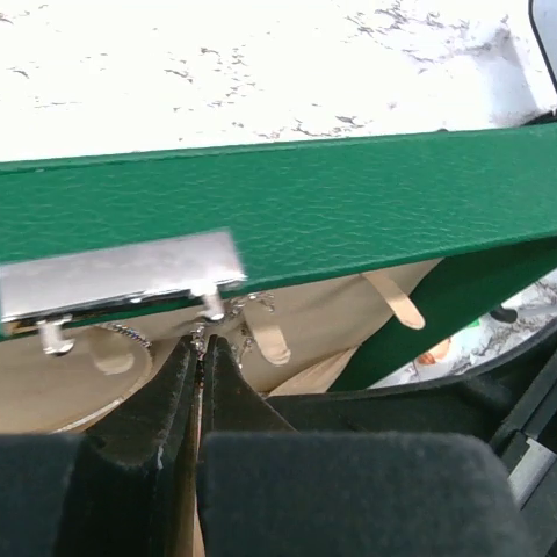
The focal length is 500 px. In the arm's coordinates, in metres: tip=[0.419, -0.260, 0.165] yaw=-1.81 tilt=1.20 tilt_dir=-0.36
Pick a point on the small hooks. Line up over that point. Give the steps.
Small hooks: pixel (212, 304)
Where the gripper would land: (204, 348)
Offset right in the image ≈ -0.021 m
Offset up in the image ≈ -0.009 m (measured parallel to the ground, though from here the point appears above the landing spot)
Image right, in the arm's axes = (cos(yaw), sin(yaw)) = (cos(-1.81), sin(-1.81)) = (-0.237, -0.972)
Image up, in the arm's axes = (-sin(yaw), cos(yaw)) = (0.972, -0.237)
Move = offset right × image right + offset up × image up = -0.021 × (-0.237, -0.972) + (-0.009) × (0.972, -0.237) = (-0.004, 0.023) m
New position = tip + move = (0.419, -0.260) + (-0.004, 0.023) = (0.415, -0.237) m
Distance to move = √((-0.004)² + 0.023²) = 0.023 m
Already lined up (within 0.02 m)? 0.023 ≥ 0.02, so no
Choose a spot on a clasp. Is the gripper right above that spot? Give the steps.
Clasp: pixel (121, 276)
Where the gripper would land: (204, 348)
Offset right in the image ≈ -0.034 m
Offset up in the image ≈ -0.006 m (measured parallel to the ground, though from here the point appears above the landing spot)
Image right, in the arm's axes = (cos(yaw), sin(yaw)) = (cos(-1.81), sin(-1.81)) = (-0.237, -0.972)
Image up, in the arm's axes = (-sin(yaw), cos(yaw)) = (0.972, -0.237)
Move = offset right × image right + offset up × image up = -0.034 × (-0.237, -0.972) + (-0.006) × (0.972, -0.237) = (0.002, 0.034) m
New position = tip + move = (0.419, -0.260) + (0.002, 0.034) = (0.421, -0.226) m
Distance to move = √(0.002² + 0.034²) = 0.034 m
Lined up (within 0.02 m)? 0.034 ≥ 0.02, so no
